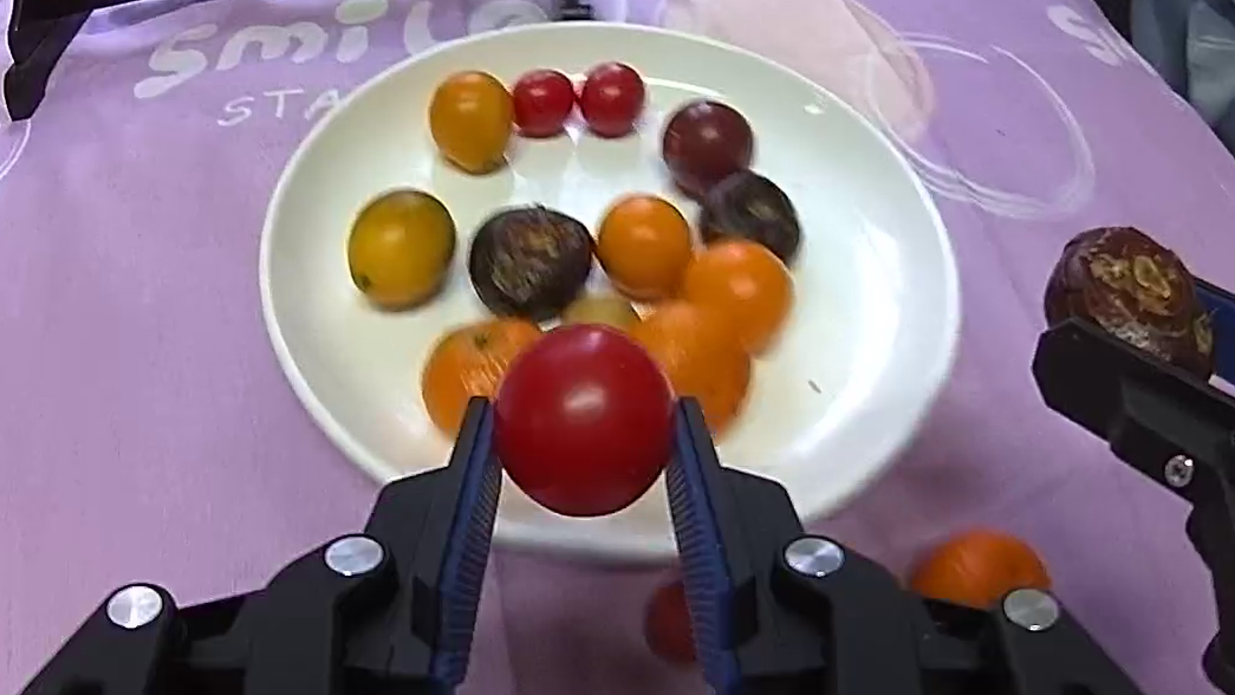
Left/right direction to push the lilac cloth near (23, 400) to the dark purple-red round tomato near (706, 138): right.
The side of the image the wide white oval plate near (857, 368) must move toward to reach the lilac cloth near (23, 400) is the left.
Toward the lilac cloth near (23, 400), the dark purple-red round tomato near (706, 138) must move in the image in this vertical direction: down.
